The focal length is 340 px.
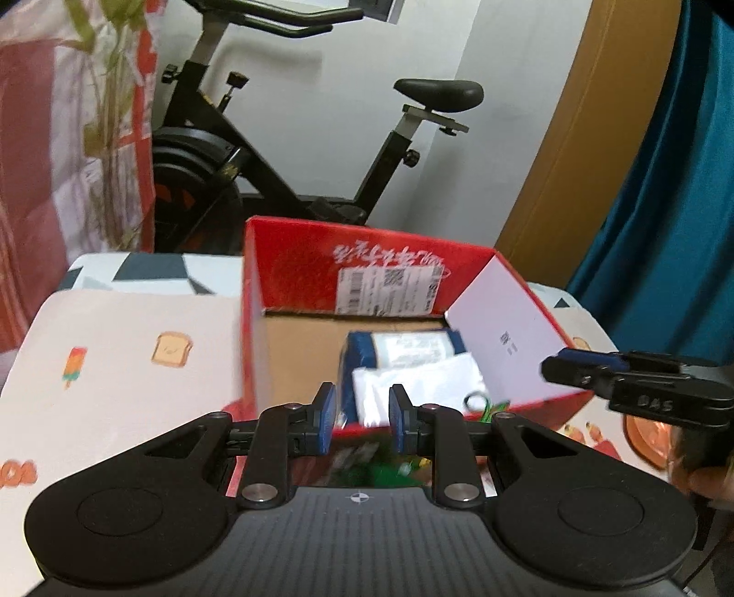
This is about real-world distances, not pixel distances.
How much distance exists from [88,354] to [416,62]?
1215 mm

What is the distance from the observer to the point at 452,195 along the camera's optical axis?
1056 mm

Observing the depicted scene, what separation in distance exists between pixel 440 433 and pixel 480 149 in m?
1.024

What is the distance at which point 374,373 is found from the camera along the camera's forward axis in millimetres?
321

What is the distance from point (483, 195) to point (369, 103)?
50.5 centimetres

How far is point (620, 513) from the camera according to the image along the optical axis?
0.137 feet

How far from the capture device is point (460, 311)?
0.438 meters

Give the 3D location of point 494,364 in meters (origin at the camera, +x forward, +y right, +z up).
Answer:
(0.369, 0.153, -0.064)

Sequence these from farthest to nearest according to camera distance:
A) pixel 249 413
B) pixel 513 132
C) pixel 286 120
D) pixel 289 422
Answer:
pixel 286 120 → pixel 513 132 → pixel 249 413 → pixel 289 422

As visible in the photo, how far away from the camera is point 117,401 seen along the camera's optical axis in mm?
253

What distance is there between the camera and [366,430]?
6.84 inches

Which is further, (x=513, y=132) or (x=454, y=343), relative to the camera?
(x=513, y=132)

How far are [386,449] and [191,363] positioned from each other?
0.747ft

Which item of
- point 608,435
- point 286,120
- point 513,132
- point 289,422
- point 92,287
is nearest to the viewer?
point 289,422

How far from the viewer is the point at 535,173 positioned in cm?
70.2

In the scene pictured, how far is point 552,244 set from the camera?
80.8 cm

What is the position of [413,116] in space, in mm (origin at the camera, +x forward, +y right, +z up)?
(820, 141, 522)

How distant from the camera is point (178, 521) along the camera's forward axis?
4.6 centimetres

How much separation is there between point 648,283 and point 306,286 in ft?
3.172

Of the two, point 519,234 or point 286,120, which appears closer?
point 519,234

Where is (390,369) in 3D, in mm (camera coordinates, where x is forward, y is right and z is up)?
(328, 28, -59)

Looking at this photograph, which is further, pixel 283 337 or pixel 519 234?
pixel 519 234

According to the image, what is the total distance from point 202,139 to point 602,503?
0.925m
